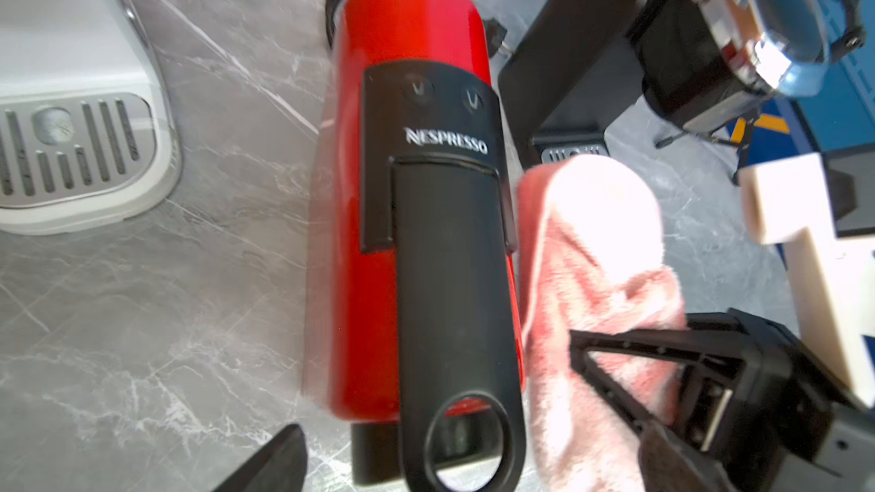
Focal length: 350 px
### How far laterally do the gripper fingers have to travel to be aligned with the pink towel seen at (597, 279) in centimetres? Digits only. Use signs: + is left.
-5.6

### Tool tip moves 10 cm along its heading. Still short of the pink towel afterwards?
no

